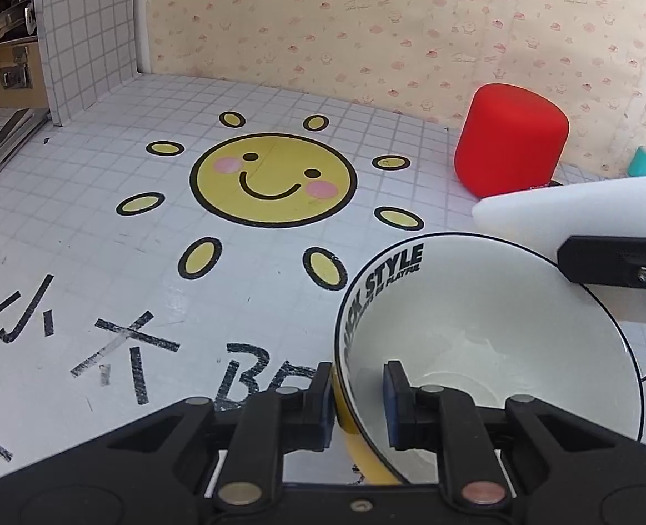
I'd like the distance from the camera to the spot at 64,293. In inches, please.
about 7.8 inches
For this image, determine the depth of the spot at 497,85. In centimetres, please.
about 27.5 centimetres
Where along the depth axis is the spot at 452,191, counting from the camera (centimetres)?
about 30.3 centimetres
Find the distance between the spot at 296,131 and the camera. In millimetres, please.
about 343 millimetres
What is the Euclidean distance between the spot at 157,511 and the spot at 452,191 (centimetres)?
about 29.6 centimetres
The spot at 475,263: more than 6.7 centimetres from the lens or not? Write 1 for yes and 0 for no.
1
